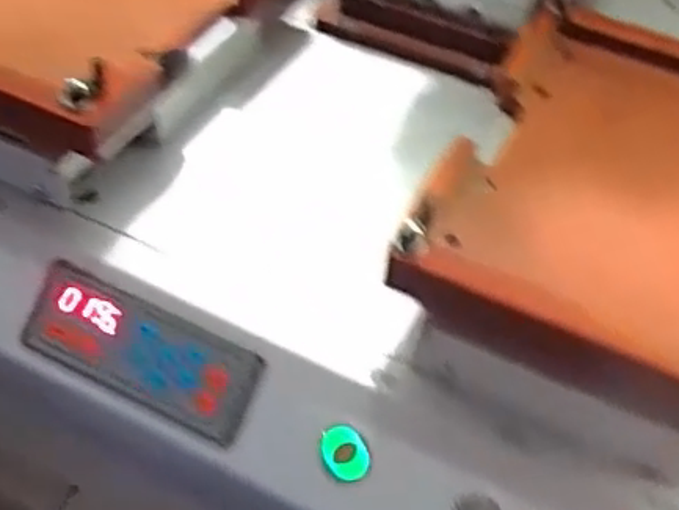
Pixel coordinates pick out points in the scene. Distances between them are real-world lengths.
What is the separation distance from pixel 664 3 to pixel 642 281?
29.2 centimetres

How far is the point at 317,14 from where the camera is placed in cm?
58.9

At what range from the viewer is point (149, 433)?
0.417 metres

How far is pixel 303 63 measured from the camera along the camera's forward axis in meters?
0.563

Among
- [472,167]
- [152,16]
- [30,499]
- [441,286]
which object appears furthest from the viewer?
[30,499]

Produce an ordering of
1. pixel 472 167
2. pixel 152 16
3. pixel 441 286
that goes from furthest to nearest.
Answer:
pixel 152 16
pixel 472 167
pixel 441 286

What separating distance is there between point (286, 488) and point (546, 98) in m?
0.230

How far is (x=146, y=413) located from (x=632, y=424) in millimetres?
209

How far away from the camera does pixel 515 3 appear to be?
523mm

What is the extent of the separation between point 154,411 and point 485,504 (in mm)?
149

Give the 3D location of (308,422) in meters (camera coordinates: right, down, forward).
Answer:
(-0.013, 0.072, 0.396)

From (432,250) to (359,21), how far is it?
0.844 feet

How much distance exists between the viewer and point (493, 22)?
537 mm

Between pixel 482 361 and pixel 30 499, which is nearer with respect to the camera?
pixel 482 361

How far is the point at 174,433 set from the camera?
411 mm

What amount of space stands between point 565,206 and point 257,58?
22.2 cm

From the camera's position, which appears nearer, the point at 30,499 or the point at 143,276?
the point at 143,276

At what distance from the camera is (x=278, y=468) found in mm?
396

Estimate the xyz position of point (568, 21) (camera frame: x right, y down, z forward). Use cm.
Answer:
(12.2, -12.5, 48.6)

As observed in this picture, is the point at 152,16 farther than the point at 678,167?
Yes

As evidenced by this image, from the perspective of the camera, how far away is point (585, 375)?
356 mm

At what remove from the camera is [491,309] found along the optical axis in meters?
0.358

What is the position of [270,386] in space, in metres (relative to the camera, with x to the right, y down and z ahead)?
(-0.030, 0.057, 0.402)
